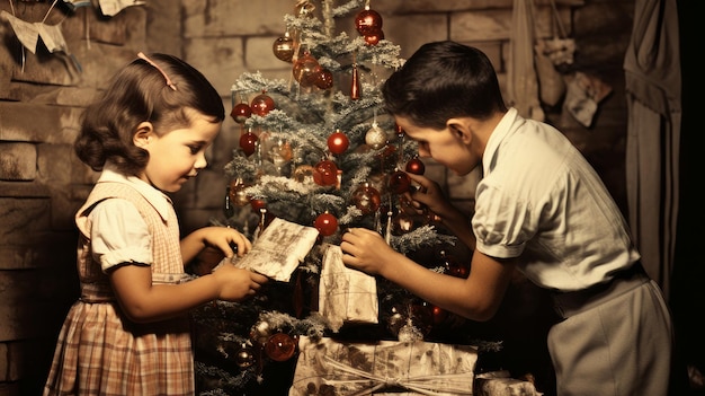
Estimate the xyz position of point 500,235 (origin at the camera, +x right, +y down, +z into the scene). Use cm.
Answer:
(39, 10, 196)

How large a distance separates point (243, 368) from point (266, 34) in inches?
61.8

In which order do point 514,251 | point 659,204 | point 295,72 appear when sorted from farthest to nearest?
1. point 659,204
2. point 295,72
3. point 514,251

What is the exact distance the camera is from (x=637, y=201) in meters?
3.23

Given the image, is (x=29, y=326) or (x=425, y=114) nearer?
(x=425, y=114)

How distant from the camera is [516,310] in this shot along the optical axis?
3381 millimetres

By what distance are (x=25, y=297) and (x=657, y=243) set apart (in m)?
2.54

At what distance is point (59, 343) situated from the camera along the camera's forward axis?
215cm

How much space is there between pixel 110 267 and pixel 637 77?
2318 mm

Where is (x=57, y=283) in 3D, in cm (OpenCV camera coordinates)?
(-112, 33, 285)

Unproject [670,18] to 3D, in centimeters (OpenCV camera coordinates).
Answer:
(136, -77, 320)

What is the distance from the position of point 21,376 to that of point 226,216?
3.13ft

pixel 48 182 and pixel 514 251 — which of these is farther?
pixel 48 182

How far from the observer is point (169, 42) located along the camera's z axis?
3.46 m

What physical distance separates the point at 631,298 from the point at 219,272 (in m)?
1.15

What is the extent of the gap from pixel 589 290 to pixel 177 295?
113 cm

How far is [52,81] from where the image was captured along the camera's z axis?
111 inches

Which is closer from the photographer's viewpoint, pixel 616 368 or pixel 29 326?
pixel 616 368

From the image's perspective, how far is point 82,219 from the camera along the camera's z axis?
82.8 inches

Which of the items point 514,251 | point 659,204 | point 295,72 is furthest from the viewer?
point 659,204

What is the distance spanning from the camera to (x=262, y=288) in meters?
2.60

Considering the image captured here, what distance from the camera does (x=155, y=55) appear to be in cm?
226

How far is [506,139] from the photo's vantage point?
81.0 inches
